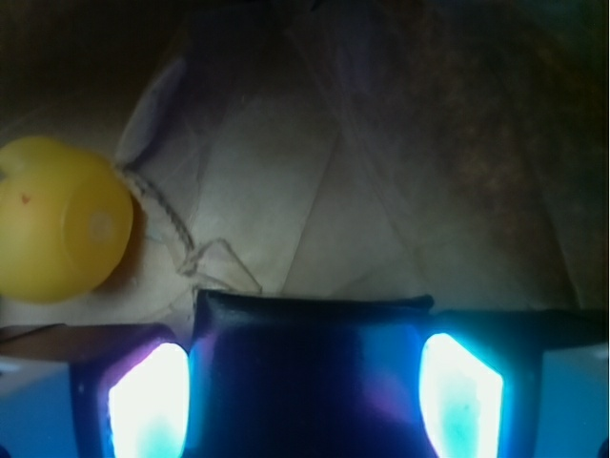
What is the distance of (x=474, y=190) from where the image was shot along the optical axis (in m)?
0.087

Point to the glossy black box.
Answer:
(310, 334)

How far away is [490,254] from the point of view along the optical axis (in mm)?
87

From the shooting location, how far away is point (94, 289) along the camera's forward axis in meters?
0.080

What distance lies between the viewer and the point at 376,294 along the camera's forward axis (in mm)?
86

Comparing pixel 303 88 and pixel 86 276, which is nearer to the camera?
pixel 86 276

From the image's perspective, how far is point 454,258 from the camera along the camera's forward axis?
8.7cm

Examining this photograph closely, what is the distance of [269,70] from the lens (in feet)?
0.285

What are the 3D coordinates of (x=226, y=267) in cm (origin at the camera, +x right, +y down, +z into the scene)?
(-1.7, 0.9, 8.3)

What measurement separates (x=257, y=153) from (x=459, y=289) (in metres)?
0.068

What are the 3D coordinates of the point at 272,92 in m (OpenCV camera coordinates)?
(-0.005, -0.040, 0.087)

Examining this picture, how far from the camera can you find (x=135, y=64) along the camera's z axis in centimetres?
8.4

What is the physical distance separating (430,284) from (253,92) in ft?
0.240

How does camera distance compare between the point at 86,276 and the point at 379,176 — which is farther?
the point at 379,176

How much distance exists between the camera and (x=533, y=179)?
0.286 feet

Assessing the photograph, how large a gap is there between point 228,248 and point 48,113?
6.3 centimetres

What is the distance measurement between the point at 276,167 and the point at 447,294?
0.194 feet
